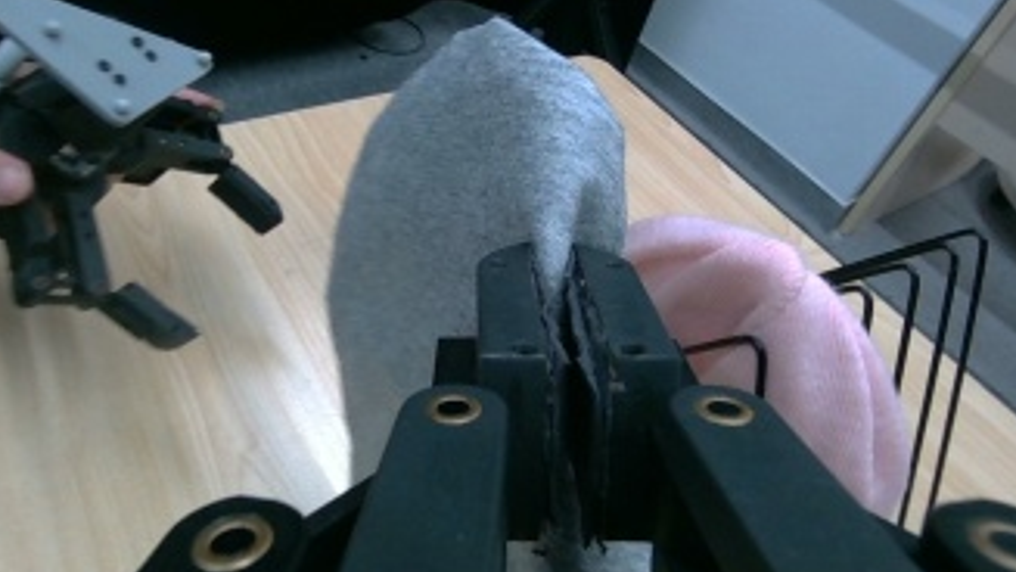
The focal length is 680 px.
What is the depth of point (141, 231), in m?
0.45
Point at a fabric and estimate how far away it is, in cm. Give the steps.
Position in the image: (728, 281)
Edges: (649, 219), (908, 447)
Span in the image = sqrt((908 - 649)**2 + (447 - 219)**2) = 345 px
Real span ~ 12.1 cm
Depth = focal length * real span / span in the image = 680 * 12.1 / 345 = 23.8 cm
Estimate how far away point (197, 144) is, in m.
0.34
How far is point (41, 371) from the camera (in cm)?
36.7
